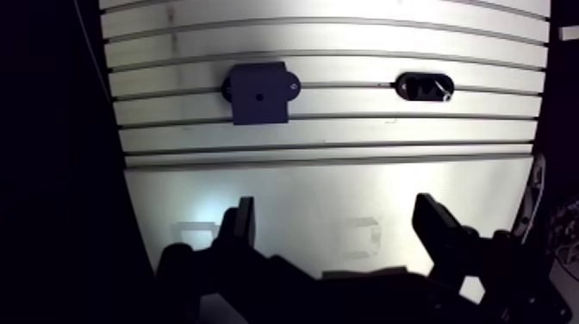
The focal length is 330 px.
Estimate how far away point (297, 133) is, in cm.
52.3
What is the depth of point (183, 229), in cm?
58.9
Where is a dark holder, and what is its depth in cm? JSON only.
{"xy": [260, 87], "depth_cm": 42.3}
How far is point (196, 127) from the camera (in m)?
0.519
